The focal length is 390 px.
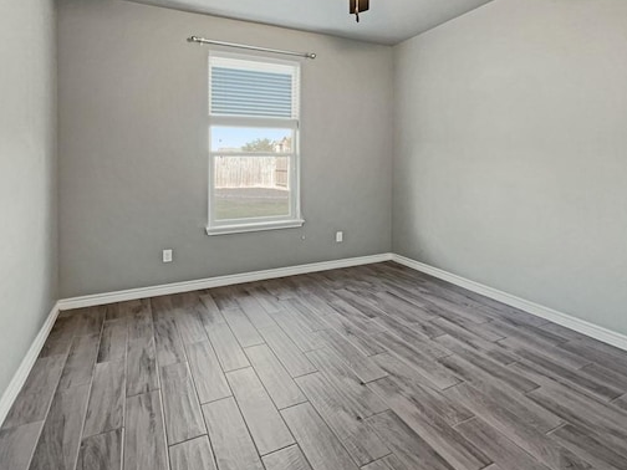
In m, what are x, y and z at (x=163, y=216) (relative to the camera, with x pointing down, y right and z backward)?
(-0.17, -1.42, -3.62)

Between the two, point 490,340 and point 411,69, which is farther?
point 411,69

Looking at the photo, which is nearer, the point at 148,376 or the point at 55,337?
the point at 148,376

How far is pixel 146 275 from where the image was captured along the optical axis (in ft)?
11.8

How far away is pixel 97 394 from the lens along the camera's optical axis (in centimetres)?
207

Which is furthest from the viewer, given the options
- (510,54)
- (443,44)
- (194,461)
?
(443,44)

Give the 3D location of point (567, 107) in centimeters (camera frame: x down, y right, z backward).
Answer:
(-95, 189, -289)

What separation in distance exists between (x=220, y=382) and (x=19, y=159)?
1678 mm

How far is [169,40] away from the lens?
345 centimetres

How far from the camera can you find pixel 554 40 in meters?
2.93

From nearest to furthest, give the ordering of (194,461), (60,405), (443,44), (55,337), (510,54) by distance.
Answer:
(194,461) → (60,405) → (55,337) → (510,54) → (443,44)

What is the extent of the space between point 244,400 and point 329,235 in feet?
8.86

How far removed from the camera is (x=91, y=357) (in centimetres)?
247

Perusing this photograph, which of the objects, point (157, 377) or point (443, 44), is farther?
point (443, 44)

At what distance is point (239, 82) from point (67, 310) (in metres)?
2.62

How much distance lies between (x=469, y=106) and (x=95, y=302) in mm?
3889

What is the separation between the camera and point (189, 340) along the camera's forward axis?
8.99 feet

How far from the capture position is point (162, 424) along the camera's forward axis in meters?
1.85

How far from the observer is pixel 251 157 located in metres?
4.03

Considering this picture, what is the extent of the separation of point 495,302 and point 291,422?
2395mm

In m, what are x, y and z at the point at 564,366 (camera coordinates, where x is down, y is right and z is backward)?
(0.81, 1.54, -2.42)

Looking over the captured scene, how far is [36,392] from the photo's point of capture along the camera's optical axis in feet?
6.83

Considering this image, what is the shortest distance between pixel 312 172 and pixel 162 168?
1.60 m
